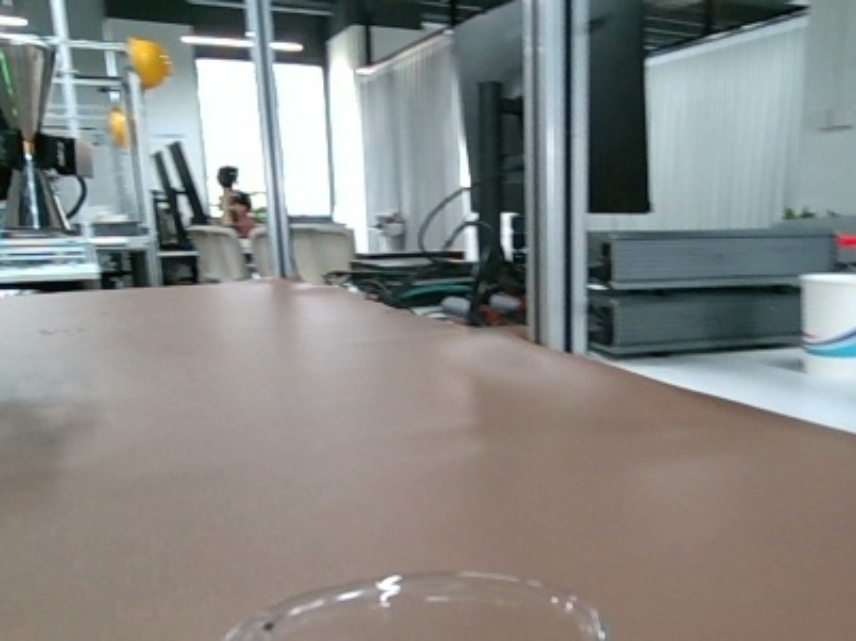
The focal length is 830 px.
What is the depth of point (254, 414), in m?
0.573
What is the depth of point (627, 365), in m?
0.795
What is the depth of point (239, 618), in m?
0.280
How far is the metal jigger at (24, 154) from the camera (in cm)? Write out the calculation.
Physical size ≈ 12.0 cm
Edges: (14, 39), (31, 232)
Apparent size = √((31 − 14)² + (232 − 39)²) = 194 px
Depth = focal length × physical size ÷ apparent size = 830 × 12.0 ÷ 194 = 51.3 cm
